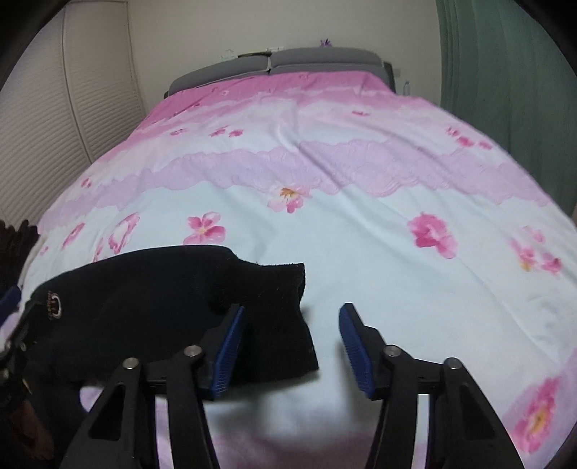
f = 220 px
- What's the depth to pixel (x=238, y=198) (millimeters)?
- ~262 mm.
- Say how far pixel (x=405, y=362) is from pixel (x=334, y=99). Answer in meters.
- ~0.786 m.
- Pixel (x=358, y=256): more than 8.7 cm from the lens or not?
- Yes.
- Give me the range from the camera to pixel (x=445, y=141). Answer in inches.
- ~12.9 in.
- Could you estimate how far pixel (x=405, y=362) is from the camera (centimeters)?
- ~6.7 cm.
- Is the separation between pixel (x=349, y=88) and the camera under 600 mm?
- No.
